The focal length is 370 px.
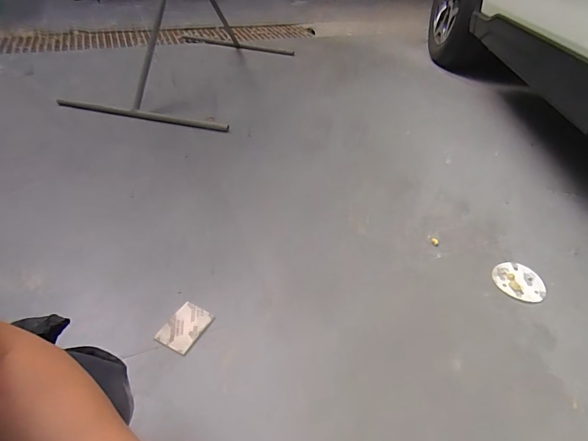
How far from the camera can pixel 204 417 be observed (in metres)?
0.65

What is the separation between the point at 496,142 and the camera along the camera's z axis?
1.48 metres

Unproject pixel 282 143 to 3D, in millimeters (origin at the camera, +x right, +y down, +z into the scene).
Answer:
(-46, -302, 1438)

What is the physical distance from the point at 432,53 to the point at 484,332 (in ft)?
6.44

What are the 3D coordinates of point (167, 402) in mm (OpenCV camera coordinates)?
(-229, 329, 665)

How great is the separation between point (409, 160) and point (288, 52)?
155.0 cm

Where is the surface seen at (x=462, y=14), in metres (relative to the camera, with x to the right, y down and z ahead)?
(0.852, -1.043, 1.859)

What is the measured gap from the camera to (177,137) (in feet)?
5.11

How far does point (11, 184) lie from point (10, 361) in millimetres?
1292

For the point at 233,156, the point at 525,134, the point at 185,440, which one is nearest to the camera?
the point at 185,440

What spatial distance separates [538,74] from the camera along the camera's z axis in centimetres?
159.7

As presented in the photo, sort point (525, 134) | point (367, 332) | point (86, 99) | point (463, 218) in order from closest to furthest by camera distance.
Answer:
point (367, 332) < point (463, 218) < point (525, 134) < point (86, 99)

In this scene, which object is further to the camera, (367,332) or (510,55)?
(510,55)

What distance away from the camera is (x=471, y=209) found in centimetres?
113.4

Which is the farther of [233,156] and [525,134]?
[525,134]

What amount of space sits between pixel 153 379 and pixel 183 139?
3.545ft

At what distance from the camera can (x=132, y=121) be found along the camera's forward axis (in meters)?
1.63

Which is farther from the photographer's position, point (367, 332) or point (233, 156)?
point (233, 156)

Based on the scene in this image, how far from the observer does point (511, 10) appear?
1.49 metres

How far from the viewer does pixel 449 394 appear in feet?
2.31

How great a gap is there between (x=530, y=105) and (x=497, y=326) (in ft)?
4.43

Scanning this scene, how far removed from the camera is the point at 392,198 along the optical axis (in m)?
1.13

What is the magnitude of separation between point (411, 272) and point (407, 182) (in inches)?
15.04
